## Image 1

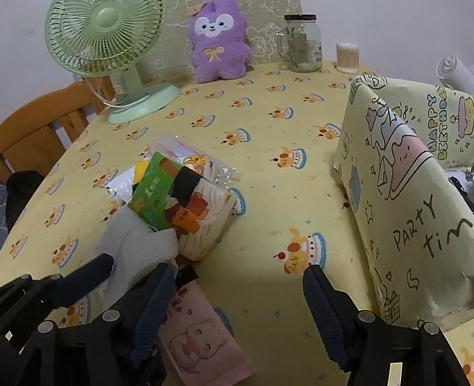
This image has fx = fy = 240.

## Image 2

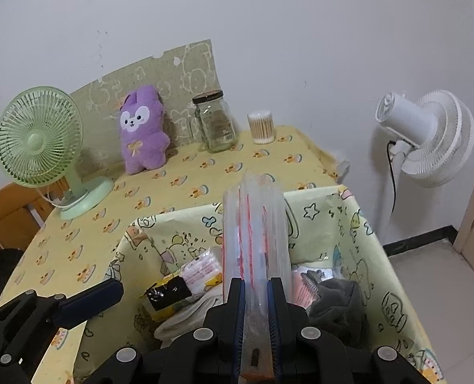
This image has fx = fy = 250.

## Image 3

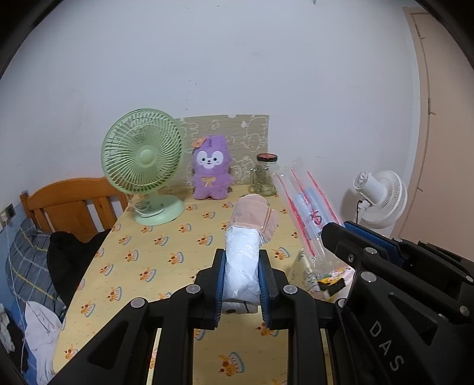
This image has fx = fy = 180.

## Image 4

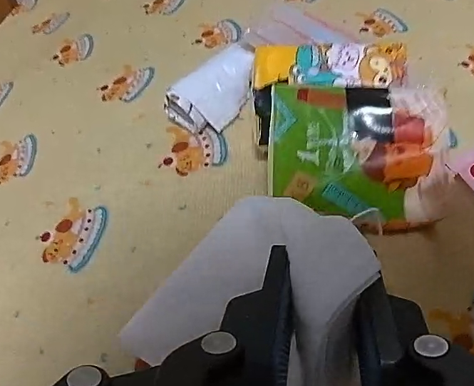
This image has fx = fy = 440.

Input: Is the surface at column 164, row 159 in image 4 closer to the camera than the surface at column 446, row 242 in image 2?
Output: Yes
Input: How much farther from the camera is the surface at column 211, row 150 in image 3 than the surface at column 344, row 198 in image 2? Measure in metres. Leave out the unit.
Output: 0.419
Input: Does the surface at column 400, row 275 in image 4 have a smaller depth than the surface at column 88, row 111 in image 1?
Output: Yes
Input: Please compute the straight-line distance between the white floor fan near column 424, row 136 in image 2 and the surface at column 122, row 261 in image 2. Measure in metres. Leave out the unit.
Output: 0.682
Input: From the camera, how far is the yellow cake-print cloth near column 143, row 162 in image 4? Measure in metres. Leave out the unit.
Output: 0.228
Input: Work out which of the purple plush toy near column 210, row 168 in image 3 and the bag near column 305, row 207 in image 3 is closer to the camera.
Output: bag
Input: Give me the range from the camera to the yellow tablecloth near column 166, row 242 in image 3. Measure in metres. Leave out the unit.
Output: 0.432
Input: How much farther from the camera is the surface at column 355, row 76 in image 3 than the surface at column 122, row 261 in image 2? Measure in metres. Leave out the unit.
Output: 0.364
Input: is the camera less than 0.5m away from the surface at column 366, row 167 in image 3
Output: No
